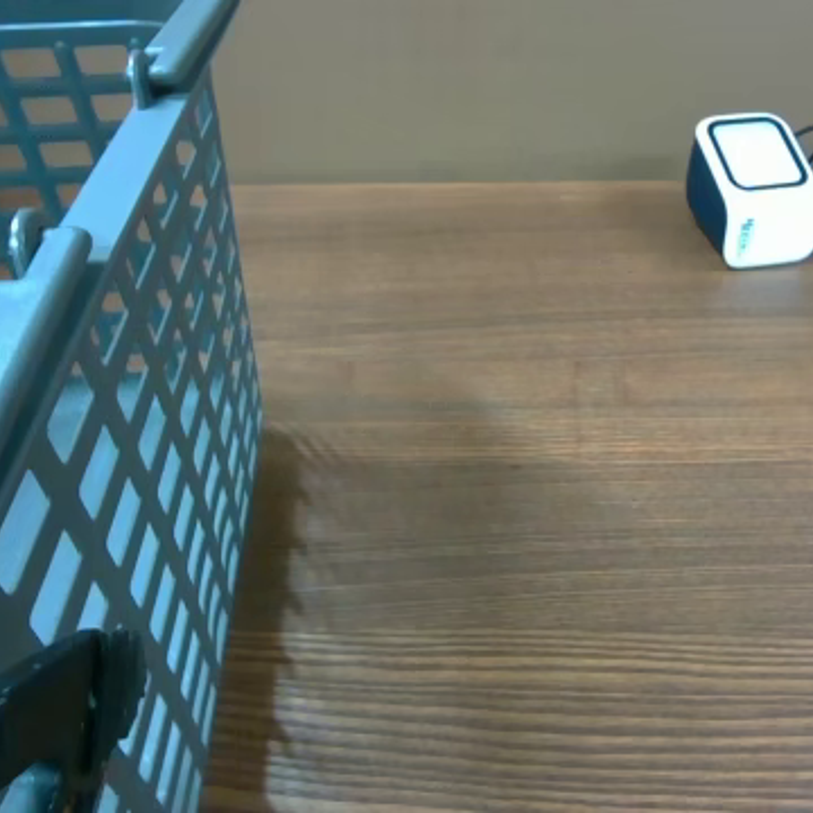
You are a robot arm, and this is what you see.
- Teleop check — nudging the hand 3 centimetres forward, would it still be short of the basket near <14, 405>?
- Yes.
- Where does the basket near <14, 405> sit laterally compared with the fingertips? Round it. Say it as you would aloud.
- Left: nine centimetres.
